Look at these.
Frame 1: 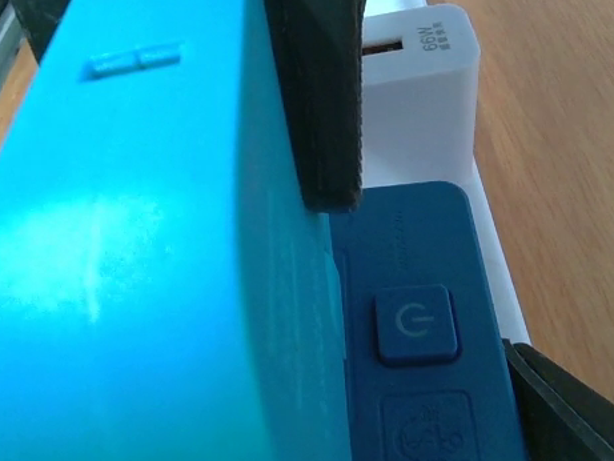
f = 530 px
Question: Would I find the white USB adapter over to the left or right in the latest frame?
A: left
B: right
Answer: B: right

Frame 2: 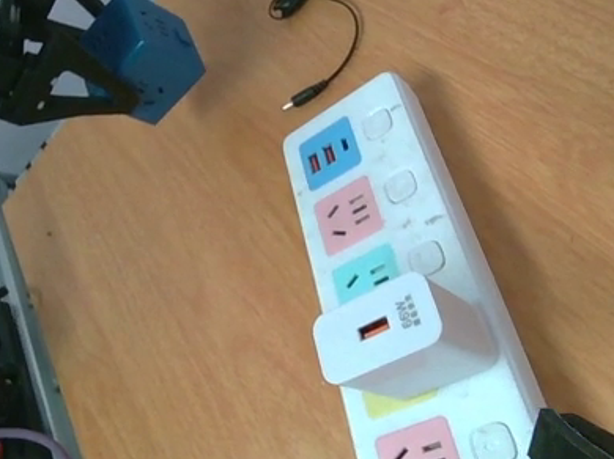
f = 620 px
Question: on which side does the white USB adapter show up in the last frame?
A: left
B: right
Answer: B: right

